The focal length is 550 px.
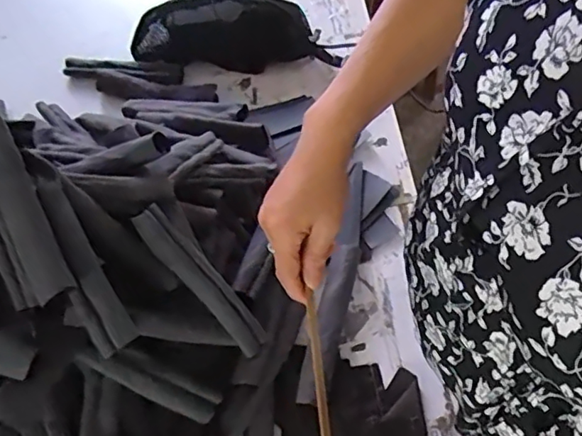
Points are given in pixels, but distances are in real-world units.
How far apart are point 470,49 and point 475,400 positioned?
256 millimetres

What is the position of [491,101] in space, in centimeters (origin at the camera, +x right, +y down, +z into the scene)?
(10.2, -5.9, 27.1)

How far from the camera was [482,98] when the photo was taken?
277mm

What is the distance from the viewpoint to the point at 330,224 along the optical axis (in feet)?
1.528

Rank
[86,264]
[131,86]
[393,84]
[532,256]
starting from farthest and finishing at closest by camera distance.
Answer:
[131,86] → [86,264] → [393,84] → [532,256]

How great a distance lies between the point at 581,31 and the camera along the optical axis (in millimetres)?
224

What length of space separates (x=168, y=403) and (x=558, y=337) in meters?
0.426

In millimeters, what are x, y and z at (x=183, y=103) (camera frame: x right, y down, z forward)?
(-150, -163, 797)

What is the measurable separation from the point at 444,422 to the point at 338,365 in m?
0.131

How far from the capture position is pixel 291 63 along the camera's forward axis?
872 mm

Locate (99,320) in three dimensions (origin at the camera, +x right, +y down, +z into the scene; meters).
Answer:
(-0.171, 0.092, 0.519)

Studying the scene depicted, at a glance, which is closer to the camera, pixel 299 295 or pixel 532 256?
pixel 532 256

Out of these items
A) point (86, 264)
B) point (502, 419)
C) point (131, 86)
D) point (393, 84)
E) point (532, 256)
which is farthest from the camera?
point (131, 86)

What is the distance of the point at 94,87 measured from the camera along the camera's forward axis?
902 millimetres

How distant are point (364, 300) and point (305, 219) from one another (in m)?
0.247

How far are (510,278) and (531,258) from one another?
16mm

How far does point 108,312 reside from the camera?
1.711ft

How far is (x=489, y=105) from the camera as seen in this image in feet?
0.895

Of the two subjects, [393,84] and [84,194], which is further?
[84,194]

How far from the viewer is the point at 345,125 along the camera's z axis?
458mm

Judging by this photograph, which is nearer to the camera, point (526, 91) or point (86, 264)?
point (526, 91)

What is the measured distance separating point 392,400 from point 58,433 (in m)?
0.333

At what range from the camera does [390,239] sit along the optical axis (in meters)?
0.708
